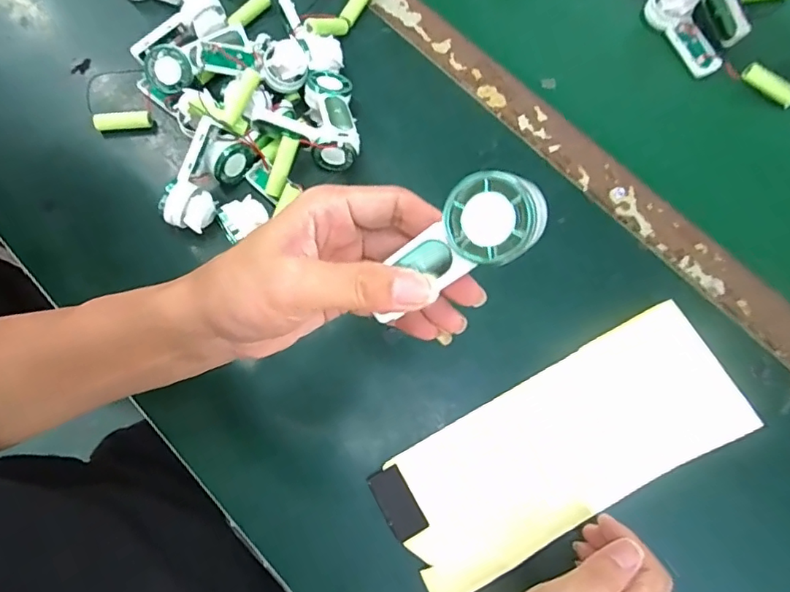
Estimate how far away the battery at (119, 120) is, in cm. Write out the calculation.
Endpoints: (93, 124), (153, 120)
True span ≈ 5.6 cm
Apparent span = sqrt((153 - 93)^2 + (124 - 120)^2) = 60 px
Focal length ≈ 530 px
Depth = focal length * true span / apparent span = 530 * 5.6 / 60 = 49.5 cm
